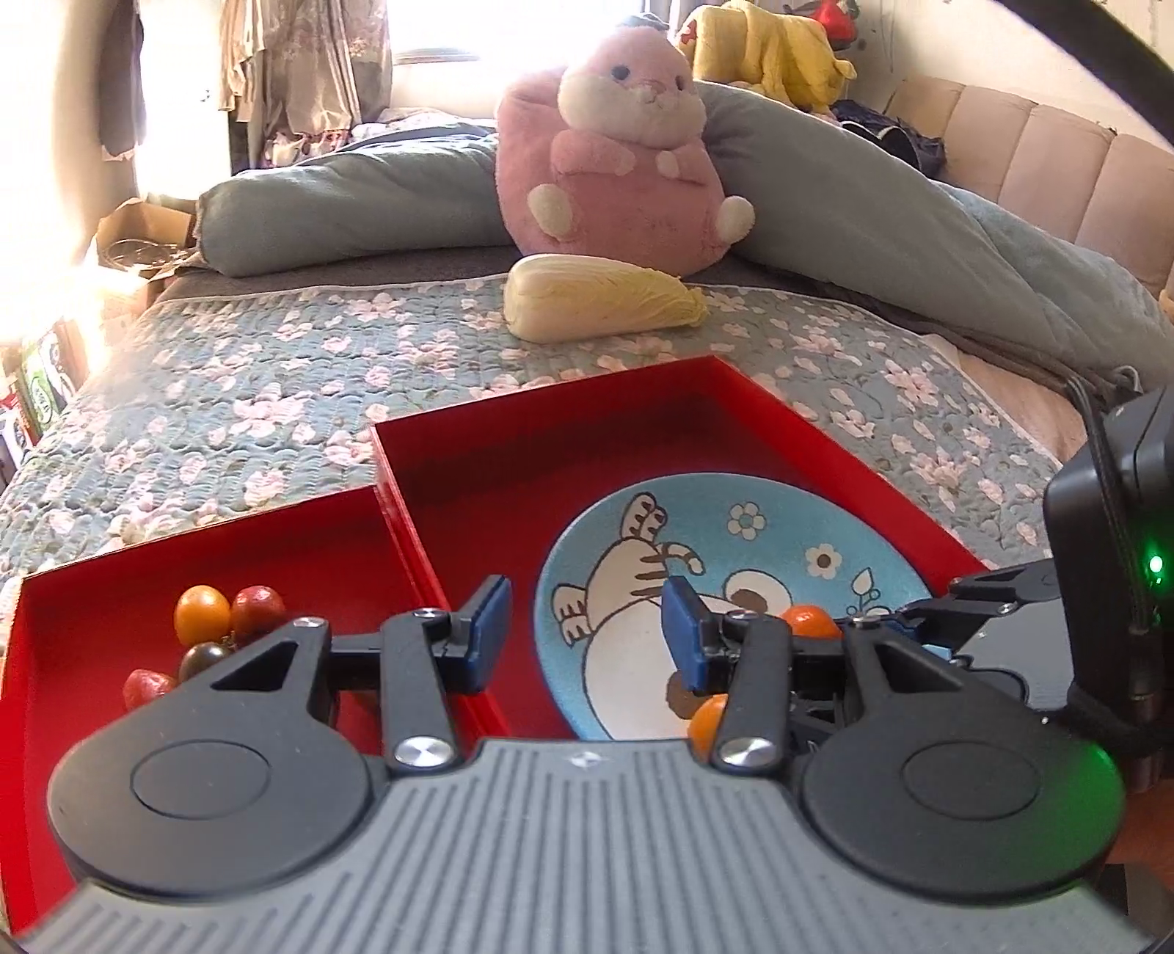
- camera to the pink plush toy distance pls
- 567 mm
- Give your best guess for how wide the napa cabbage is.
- 73 mm
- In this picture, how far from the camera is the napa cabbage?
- 489 mm
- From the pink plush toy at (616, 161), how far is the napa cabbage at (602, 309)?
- 222 mm
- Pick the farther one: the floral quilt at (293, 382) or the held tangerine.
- the floral quilt
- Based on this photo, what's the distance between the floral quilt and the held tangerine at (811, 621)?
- 419 mm
